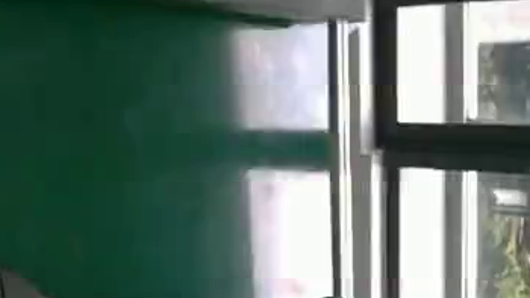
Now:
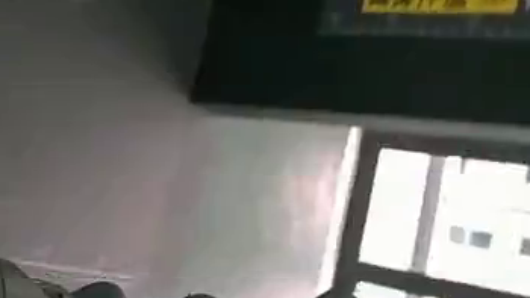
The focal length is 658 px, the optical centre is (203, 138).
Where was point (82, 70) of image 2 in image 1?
out of view
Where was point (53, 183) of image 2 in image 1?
out of view
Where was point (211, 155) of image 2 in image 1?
out of view
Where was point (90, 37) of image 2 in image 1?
out of view
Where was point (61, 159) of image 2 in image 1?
out of view
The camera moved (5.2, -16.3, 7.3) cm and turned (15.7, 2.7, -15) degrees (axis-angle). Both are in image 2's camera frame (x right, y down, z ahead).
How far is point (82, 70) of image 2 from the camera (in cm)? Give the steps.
In image 1: out of view, so can't triangulate
Depth by eye ≈ 36.6 cm
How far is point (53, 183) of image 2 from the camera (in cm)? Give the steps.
In image 1: out of view, so can't triangulate
Depth by eye ≈ 35.8 cm
